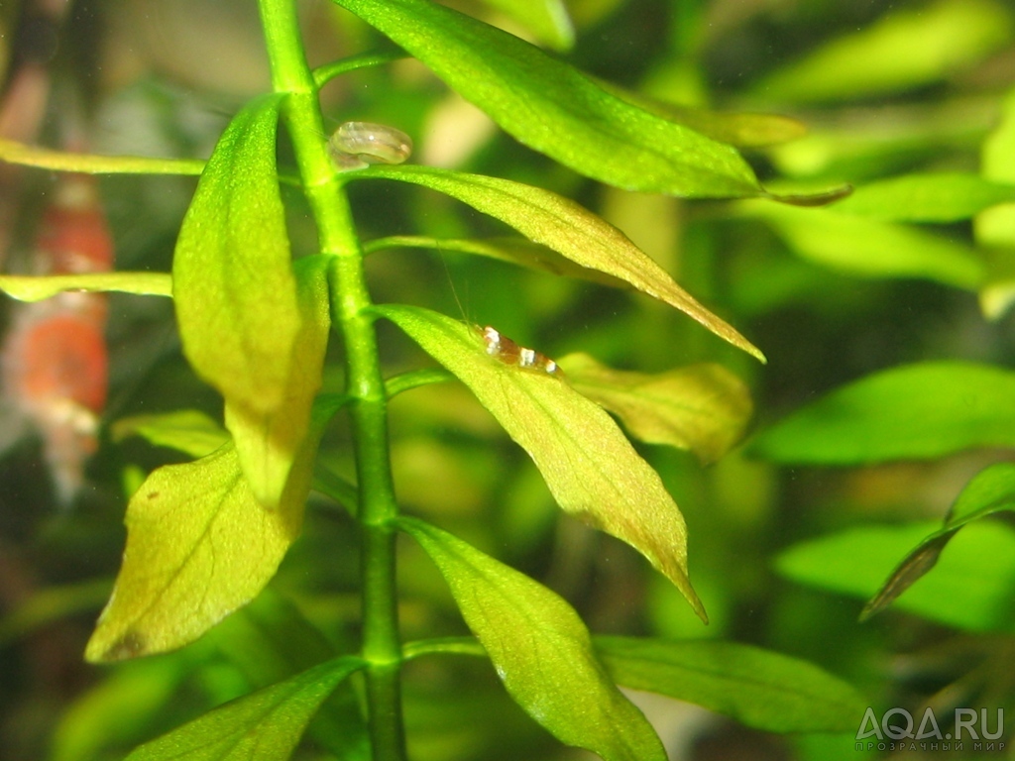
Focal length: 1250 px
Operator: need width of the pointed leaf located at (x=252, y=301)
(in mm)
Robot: 8 millimeters
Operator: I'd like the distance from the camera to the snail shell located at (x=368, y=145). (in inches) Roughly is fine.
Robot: 3 inches
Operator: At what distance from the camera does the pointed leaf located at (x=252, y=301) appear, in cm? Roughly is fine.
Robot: 6 centimeters
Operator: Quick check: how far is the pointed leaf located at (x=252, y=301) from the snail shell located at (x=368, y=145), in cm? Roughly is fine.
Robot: 2 centimeters
